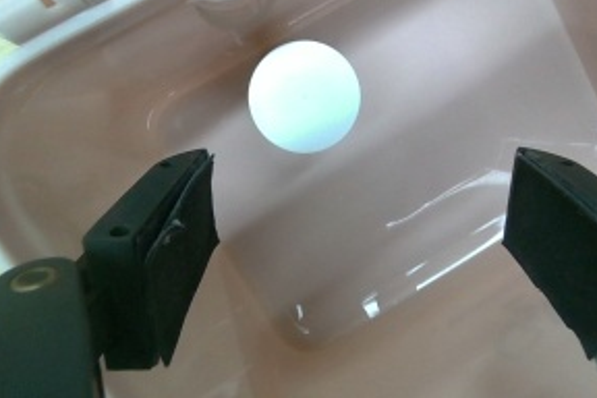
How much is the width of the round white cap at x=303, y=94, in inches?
1.6 in.
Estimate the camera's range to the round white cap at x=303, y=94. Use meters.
0.160 m.
